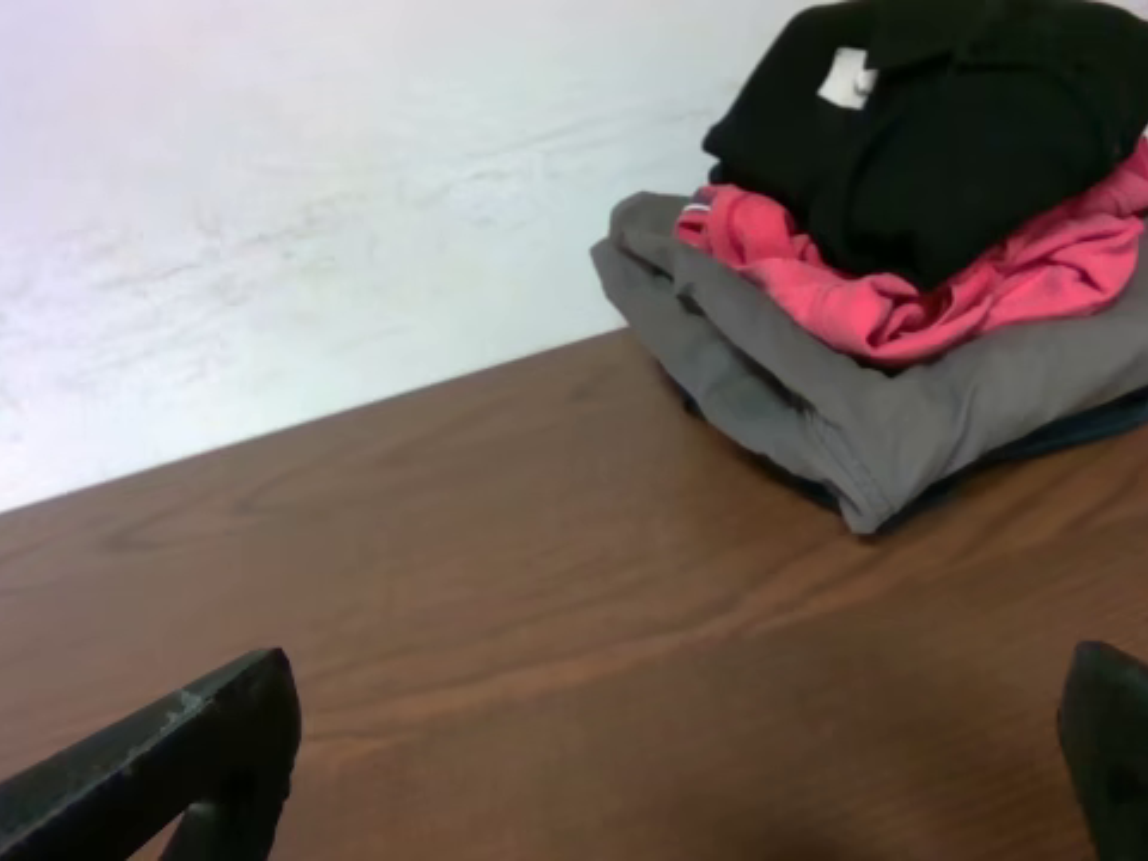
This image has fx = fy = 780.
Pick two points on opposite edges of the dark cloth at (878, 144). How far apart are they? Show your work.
Real span ≈ 20.7 cm
Opposite edges: (704, 144), (1134, 144)
Apparent span = 1134 - 704 = 430 px
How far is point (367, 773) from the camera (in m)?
0.312
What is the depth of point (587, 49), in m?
0.521
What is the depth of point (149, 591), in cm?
46.4
